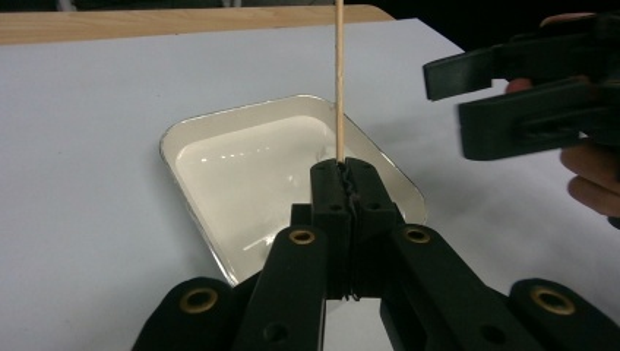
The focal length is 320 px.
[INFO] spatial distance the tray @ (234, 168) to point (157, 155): 5.5 centimeters.
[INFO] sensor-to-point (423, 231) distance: 7.4 centimeters.
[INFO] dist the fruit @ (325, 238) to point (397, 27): Not visible.
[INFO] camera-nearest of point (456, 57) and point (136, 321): Point (136, 321).
